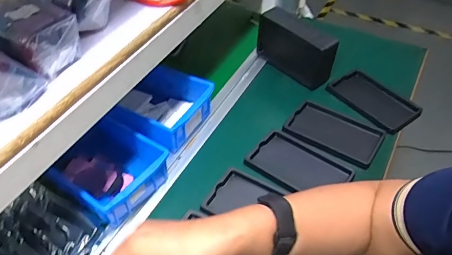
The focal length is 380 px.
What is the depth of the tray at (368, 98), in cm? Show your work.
Opposite edges: (336, 80), (409, 124)
Real size: about 16.7 cm
Apparent size = sqrt((409 - 336)^2 + (124 - 80)^2) = 85 px
Distance from the camera = focal length * real size / apparent size = 380 * 16.7 / 85 = 74.7 cm
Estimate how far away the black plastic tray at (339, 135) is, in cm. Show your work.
Opposite edges: (294, 113), (377, 152)
Real size: about 16.4 cm
Apparent size = sqrt((377 - 294)^2 + (152 - 113)^2) = 92 px
Distance from the camera = focal length * real size / apparent size = 380 * 16.4 / 92 = 67.7 cm
